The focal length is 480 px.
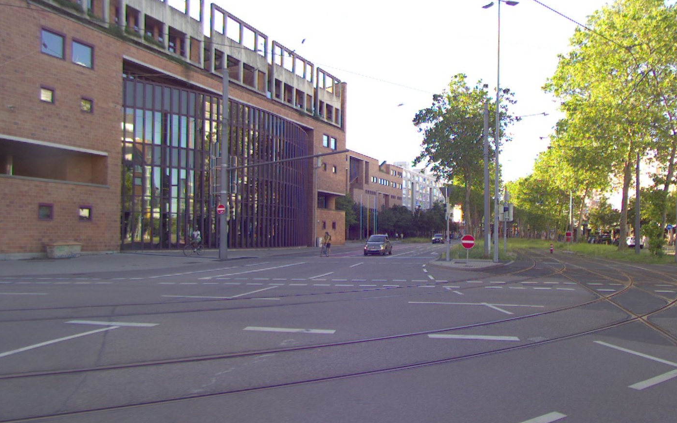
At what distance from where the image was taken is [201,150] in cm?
3736

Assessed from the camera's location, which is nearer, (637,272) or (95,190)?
(637,272)

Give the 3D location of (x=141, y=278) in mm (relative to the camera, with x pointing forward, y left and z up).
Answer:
(13602, 5451, -1805)

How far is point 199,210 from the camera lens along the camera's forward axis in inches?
1462

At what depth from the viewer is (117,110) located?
110 ft

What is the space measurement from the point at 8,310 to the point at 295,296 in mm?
4784

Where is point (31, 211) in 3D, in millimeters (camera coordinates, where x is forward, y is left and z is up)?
(28663, 17544, -30)

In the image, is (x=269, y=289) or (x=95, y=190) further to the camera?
(x=95, y=190)

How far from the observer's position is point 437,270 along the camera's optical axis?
660 inches

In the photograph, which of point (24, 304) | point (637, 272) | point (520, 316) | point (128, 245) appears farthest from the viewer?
point (128, 245)

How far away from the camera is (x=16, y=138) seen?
29893mm

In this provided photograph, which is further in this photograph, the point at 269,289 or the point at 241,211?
the point at 241,211

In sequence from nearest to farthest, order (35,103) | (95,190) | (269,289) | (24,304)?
(24,304) → (269,289) → (35,103) → (95,190)

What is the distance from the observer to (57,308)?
809cm

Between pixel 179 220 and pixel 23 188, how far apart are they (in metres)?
13.6

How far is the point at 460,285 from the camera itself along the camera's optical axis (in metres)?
12.2

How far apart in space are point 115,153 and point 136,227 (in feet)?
19.8

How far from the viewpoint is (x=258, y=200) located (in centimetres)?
4148

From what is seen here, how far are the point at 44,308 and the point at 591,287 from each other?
12032 millimetres

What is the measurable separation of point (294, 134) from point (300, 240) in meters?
10.2

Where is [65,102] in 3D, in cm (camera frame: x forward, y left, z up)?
(3052, 1652, 631)

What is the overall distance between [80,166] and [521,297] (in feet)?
104

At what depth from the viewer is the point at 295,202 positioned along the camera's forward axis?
156 ft
